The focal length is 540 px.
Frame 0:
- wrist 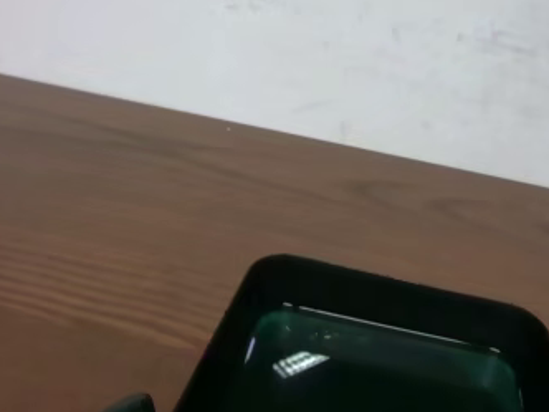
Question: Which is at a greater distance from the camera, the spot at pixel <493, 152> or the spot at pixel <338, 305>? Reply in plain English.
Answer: Between the spot at pixel <493, 152> and the spot at pixel <338, 305>, the greater distance from the camera belongs to the spot at pixel <493, 152>.

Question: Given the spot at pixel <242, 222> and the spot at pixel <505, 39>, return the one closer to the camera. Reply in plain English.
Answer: Comparing the spot at pixel <242, 222> and the spot at pixel <505, 39>, the smaller distance from the camera belongs to the spot at pixel <242, 222>.

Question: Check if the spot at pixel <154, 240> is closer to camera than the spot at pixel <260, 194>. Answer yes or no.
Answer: yes

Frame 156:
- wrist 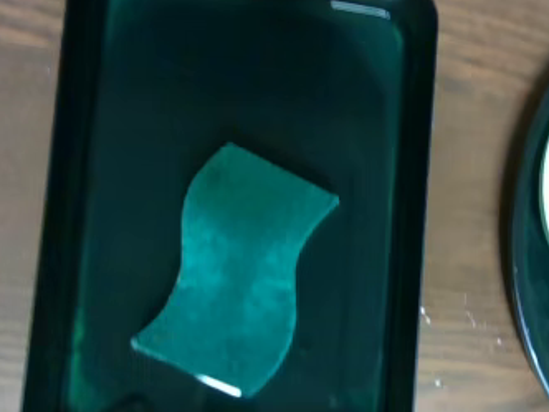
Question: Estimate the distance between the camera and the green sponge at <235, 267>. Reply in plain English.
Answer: Along the camera's viewing axis, the green sponge at <235, 267> is 29.0 cm out.

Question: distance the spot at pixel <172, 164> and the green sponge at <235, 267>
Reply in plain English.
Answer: The 3D distance between the spot at pixel <172, 164> and the green sponge at <235, 267> comes to 6.9 cm.

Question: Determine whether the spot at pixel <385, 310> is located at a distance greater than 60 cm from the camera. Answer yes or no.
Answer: no

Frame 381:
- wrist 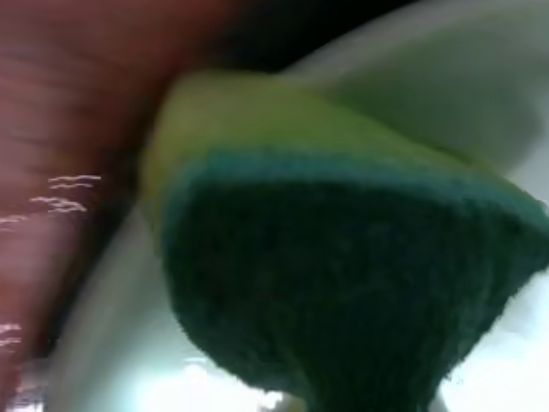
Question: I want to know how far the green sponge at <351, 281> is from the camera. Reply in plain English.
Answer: The distance from the camera to the green sponge at <351, 281> is 7.7 cm.

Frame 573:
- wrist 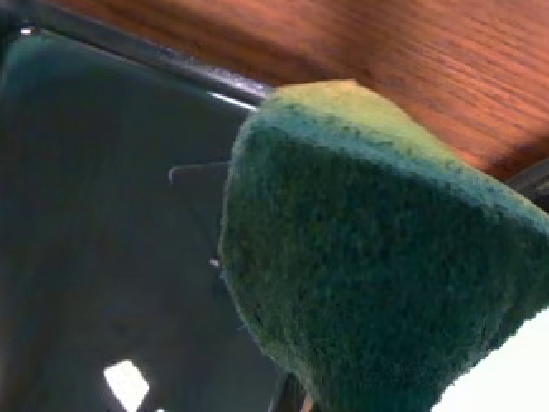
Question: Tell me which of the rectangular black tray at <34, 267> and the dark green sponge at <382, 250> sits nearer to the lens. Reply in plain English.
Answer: The nearer to the camera, of the rectangular black tray at <34, 267> and the dark green sponge at <382, 250>, is the dark green sponge.

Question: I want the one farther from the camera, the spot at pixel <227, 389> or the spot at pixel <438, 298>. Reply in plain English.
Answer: Of the spot at pixel <227, 389> and the spot at pixel <438, 298>, the one farther from the camera is the spot at pixel <227, 389>.

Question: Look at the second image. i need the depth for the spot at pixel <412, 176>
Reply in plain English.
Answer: The distance from the camera to the spot at pixel <412, 176> comes out to 30.9 cm.

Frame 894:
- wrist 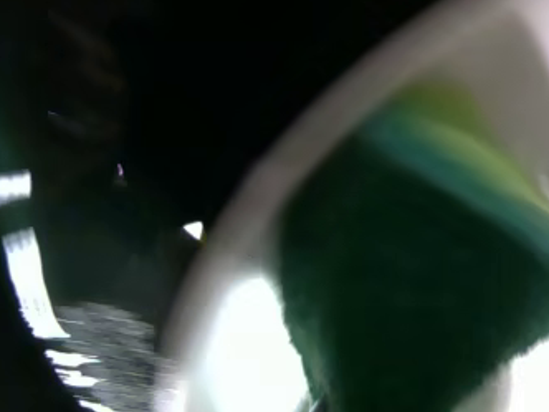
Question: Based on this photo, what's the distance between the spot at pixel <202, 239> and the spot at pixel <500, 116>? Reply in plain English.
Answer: The straight-line distance between the spot at pixel <202, 239> and the spot at pixel <500, 116> is 5.7 cm.

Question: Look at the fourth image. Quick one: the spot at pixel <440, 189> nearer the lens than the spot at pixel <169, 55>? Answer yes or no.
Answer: yes

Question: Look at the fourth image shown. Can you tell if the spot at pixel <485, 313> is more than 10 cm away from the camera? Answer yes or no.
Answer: no

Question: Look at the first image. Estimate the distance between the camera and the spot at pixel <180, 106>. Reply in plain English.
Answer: The spot at pixel <180, 106> sits 65.8 cm from the camera.

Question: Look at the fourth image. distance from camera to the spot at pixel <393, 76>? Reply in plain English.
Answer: The camera sees the spot at pixel <393, 76> at a depth of 27.7 cm.

